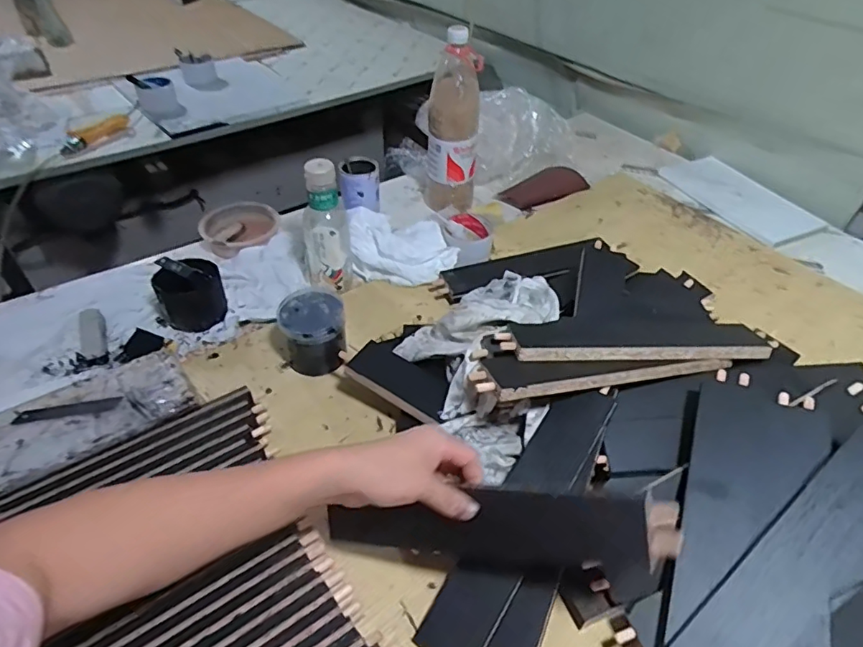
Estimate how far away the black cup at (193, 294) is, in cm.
73.8
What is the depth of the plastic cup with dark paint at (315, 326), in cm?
68.6
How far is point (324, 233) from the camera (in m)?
0.740
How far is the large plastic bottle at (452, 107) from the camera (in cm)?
94.0
